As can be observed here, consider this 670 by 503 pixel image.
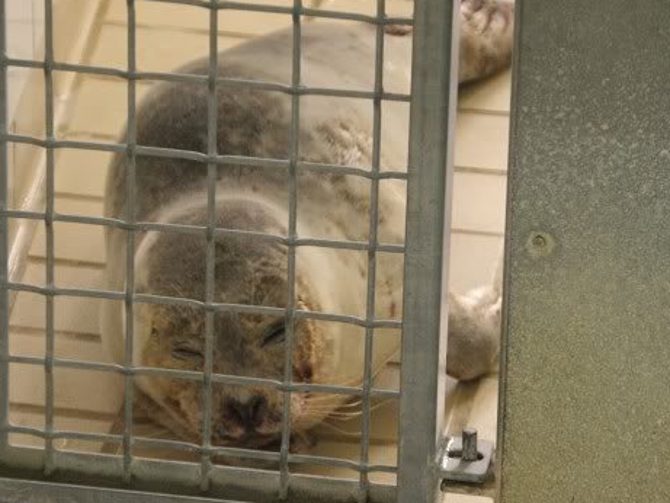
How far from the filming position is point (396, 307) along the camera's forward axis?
5.87m

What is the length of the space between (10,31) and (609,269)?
269 cm

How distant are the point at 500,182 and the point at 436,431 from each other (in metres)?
2.70

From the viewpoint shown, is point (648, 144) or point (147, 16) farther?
point (147, 16)

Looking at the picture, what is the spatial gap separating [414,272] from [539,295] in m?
0.16

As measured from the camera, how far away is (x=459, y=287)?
21.5 feet

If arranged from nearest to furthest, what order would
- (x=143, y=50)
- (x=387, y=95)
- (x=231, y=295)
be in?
(x=387, y=95) → (x=231, y=295) → (x=143, y=50)

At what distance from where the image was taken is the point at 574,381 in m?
4.36

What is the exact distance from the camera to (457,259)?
6.73m

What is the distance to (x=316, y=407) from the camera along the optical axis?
549 centimetres

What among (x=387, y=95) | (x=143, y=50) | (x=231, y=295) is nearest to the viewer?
(x=387, y=95)

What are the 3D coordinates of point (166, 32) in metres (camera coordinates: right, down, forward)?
(-0.41, -0.54, 8.30)

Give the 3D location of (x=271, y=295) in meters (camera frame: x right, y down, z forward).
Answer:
(-0.10, 0.07, 5.17)

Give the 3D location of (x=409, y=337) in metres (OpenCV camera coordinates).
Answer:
(0.10, 0.11, 4.37)

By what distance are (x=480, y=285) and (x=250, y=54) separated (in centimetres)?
64

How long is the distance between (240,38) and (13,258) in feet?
5.48

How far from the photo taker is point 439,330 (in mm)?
4385

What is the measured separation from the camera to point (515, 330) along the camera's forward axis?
4.35 metres

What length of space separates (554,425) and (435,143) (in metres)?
0.45

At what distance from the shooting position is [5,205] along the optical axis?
4.45 m

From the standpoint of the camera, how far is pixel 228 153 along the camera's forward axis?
5777mm

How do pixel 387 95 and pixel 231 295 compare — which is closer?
pixel 387 95
